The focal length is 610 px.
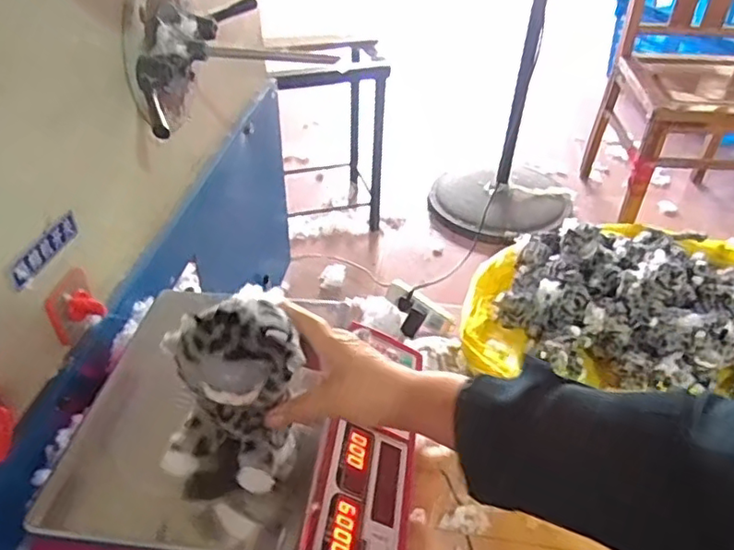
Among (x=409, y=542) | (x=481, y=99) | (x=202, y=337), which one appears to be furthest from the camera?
(x=481, y=99)

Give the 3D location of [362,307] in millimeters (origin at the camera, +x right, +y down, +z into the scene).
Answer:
(-10, 79, 1465)

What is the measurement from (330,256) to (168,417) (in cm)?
92.9

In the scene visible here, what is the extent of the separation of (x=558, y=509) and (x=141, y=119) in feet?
1.962

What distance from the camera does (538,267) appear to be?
1.410 metres

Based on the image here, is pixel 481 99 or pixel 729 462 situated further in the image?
pixel 481 99

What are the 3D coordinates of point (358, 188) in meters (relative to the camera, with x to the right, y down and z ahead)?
(-0.026, -0.256, 1.800)

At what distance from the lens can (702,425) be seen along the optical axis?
0.340m

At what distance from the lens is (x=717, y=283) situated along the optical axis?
1.378 metres

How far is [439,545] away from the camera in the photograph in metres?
1.001

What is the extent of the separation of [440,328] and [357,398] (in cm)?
92.3

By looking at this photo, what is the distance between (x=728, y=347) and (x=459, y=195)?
2.682ft

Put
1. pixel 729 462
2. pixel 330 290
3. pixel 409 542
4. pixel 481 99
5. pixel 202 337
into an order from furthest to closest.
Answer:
pixel 481 99
pixel 330 290
pixel 409 542
pixel 202 337
pixel 729 462

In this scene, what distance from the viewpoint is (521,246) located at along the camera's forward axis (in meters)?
1.524

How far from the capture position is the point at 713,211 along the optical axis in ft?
6.129

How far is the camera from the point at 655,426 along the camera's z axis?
0.352 metres

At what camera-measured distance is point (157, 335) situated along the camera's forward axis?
0.672 m

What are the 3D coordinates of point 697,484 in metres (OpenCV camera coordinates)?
(0.174, 0.110, 0.320)

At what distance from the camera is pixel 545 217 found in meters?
1.756

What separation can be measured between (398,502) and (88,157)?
1.527 ft

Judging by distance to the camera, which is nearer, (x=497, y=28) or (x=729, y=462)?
(x=729, y=462)

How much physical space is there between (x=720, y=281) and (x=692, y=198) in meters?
0.638

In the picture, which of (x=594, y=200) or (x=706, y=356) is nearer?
(x=706, y=356)
